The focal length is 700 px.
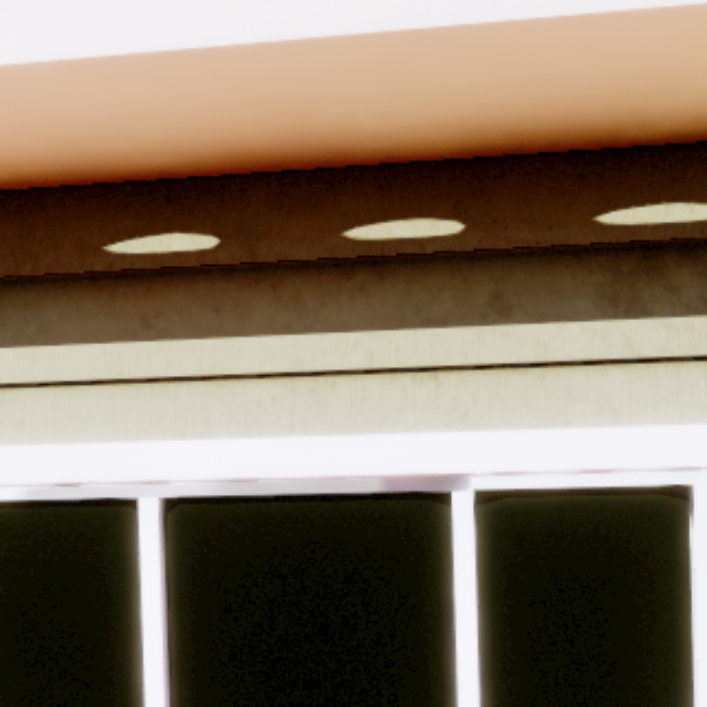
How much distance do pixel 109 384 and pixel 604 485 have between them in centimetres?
116

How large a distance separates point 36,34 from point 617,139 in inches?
43.1

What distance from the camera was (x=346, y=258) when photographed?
164 cm

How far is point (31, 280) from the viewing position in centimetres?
176

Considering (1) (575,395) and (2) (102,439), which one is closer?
(1) (575,395)

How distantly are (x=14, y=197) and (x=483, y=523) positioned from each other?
4.39 ft

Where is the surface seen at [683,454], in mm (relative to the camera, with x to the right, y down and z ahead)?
(707, 220, 1441)

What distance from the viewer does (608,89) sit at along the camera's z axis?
4.33ft

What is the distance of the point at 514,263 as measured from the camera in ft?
5.16

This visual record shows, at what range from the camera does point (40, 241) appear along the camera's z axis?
176 cm

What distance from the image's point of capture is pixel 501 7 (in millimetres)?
1126

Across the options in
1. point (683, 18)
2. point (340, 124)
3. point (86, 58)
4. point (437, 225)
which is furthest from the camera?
point (437, 225)

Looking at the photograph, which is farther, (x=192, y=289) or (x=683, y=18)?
(x=192, y=289)

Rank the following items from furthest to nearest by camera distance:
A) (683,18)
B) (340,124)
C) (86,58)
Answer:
(340,124)
(86,58)
(683,18)

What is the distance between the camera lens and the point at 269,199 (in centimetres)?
168

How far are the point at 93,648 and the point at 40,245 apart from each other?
3.16 ft

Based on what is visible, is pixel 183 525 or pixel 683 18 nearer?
pixel 683 18

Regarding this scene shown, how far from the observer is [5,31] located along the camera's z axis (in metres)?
1.26

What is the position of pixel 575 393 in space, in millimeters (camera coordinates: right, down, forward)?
(489, 93, 1509)

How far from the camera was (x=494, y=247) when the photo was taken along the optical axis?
157 centimetres

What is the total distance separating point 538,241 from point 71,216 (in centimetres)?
107

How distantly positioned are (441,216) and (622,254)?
1.31ft

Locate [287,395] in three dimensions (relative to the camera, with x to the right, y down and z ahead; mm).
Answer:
(-145, 105, 1617)
